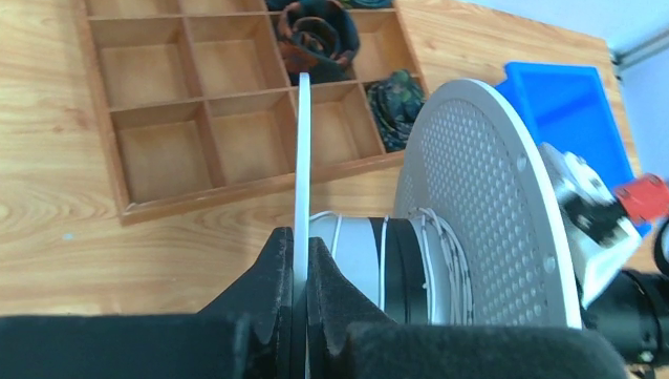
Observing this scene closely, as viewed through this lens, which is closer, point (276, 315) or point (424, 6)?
point (276, 315)

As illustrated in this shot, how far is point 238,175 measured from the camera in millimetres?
438

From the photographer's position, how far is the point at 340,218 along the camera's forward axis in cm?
18.6

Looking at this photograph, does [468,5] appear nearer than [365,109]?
No

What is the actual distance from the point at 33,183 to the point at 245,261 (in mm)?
194

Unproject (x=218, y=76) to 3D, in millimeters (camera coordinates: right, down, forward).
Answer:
(-119, -116, 456)

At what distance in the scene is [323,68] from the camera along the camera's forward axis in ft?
1.424

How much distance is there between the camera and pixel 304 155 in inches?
4.77

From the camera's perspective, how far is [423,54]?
0.606 metres

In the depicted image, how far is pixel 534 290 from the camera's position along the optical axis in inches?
4.84

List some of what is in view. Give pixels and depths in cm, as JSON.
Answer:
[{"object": "spool flange", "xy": [302, 142], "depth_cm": 12.5}]

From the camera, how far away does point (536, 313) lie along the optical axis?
121 millimetres

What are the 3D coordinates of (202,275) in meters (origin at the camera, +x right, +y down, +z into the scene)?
(-0.119, 0.077, 0.401)

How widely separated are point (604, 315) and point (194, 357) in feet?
0.950

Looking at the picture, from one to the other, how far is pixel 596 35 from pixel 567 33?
0.072 meters

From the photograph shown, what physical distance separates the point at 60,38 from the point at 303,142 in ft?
1.271

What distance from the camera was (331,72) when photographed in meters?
0.444

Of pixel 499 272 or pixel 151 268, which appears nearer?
pixel 499 272
